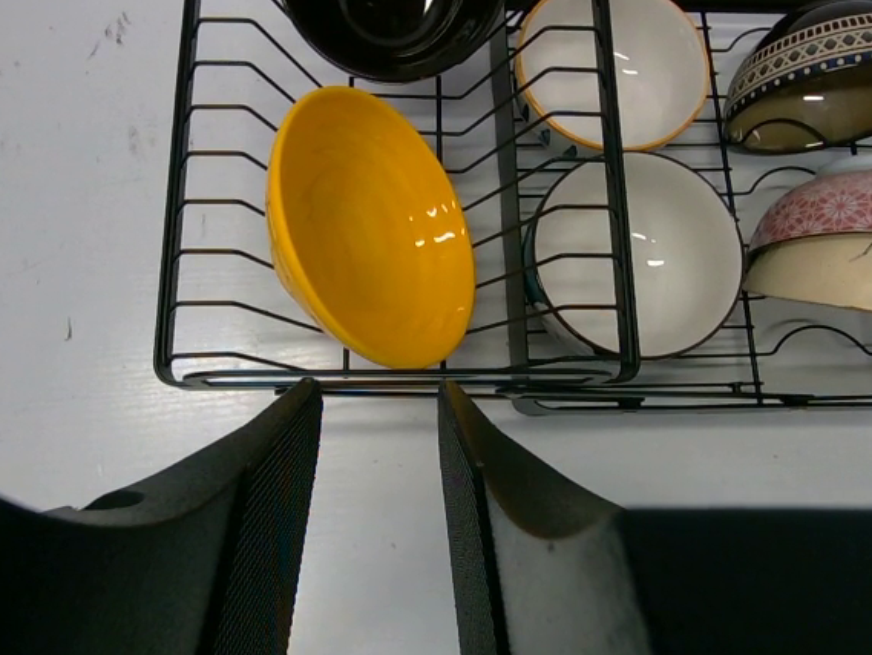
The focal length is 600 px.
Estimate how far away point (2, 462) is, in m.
0.36
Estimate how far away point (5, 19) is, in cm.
42.3
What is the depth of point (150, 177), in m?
0.40
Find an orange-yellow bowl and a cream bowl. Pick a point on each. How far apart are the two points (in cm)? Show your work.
Orange-yellow bowl: at (370, 240), depth ≈ 27.8 cm
Cream bowl: at (659, 54), depth ≈ 35.7 cm
Offset across the image ≈ 20.9 cm
Depth offset = 35.7 - 27.8 = 7.9 cm
Distance = √(offset across the image² + depth offset²) = √(20.9² + 7.9²) = 22.3 cm
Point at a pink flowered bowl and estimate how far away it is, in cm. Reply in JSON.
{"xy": [851, 201], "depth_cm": 30.3}
